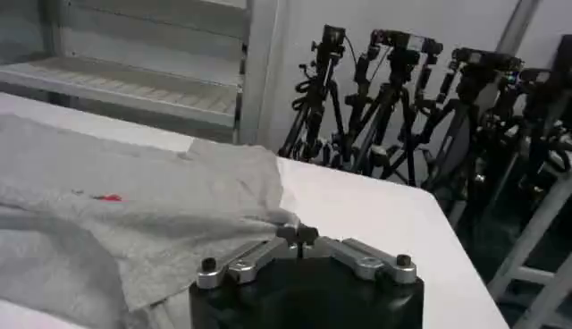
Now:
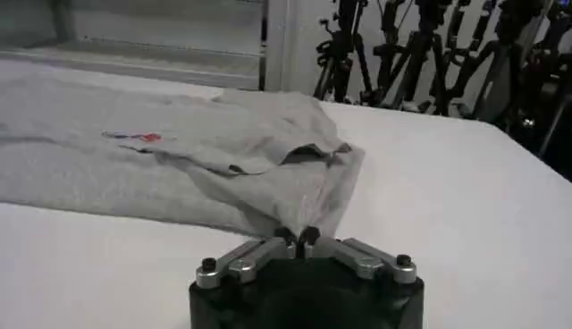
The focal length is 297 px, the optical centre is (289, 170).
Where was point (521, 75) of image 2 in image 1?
[475, 135]
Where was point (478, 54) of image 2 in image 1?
[443, 107]
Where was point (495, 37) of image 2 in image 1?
[456, 97]
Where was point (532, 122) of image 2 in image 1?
[483, 178]
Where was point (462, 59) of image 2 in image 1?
[428, 111]
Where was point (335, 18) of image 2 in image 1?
[313, 65]
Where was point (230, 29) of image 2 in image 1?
[215, 60]
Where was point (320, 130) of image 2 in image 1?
[265, 201]
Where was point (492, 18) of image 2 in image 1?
[455, 77]
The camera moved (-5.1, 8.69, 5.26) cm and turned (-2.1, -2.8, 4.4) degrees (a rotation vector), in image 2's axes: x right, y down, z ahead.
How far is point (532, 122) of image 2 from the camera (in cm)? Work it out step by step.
In image 1: (483, 178)
Lens distortion: small
Corrected for the turn = (483, 178) rotated by (2.1, 2.8, -4.4) degrees = (504, 151)
Disparity in y = 151 - 122 = 29 px
Pixels from centre = 151 - 170 = -19 px
Depth = (focal length * move down - pixels from centre * move ahead) / disparity = (297 * 8.69 - (-19) * 5.26) / 29 = (2580.93 - (-99.94)) / 29 = 2680.87 / 29 = 92.4 cm
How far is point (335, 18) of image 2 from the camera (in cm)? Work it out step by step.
In image 1: (313, 65)
Lens distortion: small
Corrected for the turn = (313, 65) rotated by (2.1, 2.8, -4.4) degrees = (319, 50)
Disparity in y = 50 - 18 = 32 px
Pixels from centre = 50 - 170 = -120 px
Depth = (focal length * move down - pixels from centre * move ahead) / disparity = (297 * 8.69 - (-120) * 5.26) / 32 = (2580.93 - (-631.2)) / 32 = 3212.13 / 32 = 100.4 cm
